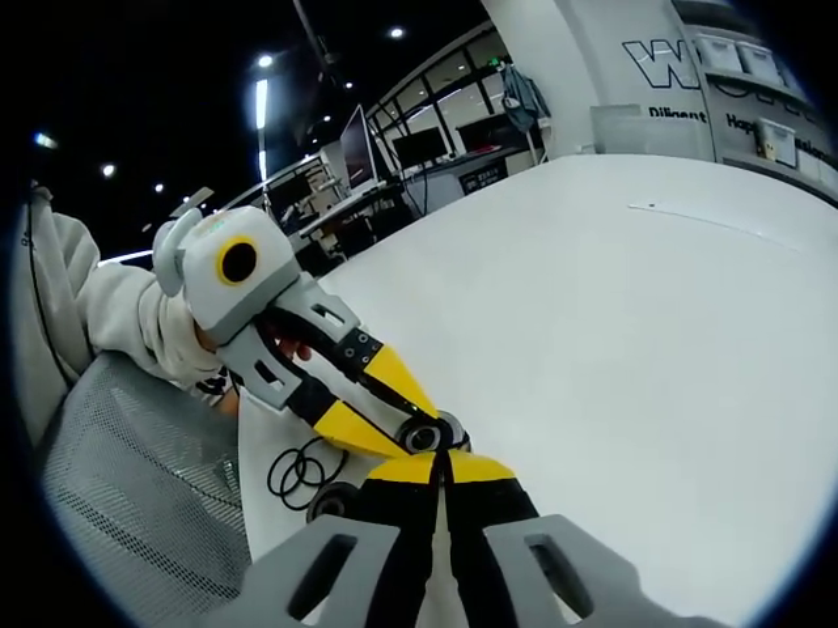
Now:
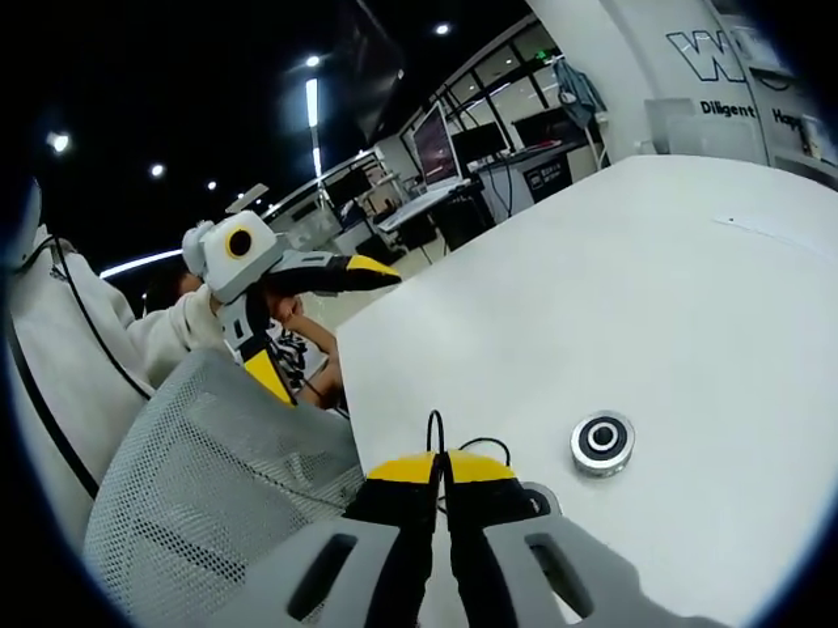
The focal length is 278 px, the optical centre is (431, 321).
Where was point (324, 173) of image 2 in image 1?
[269, 177]
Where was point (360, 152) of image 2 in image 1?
[306, 156]
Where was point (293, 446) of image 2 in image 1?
[185, 435]
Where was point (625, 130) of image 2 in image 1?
[567, 135]
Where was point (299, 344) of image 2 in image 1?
hidden
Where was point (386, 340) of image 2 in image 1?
hidden
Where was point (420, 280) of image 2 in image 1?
[325, 281]
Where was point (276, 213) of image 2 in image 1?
hidden
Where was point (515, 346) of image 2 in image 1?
[380, 339]
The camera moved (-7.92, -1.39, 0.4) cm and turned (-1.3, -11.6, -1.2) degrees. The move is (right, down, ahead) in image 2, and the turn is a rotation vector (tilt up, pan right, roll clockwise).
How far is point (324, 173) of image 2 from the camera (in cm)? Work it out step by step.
Same point in image 1: (269, 177)
Lens distortion: too large to triangulate
Depth by eye ~ 485.4 cm
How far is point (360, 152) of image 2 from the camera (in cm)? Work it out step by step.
Same point in image 1: (306, 156)
Lens distortion: too large to triangulate
Depth by eye ~ 477.0 cm
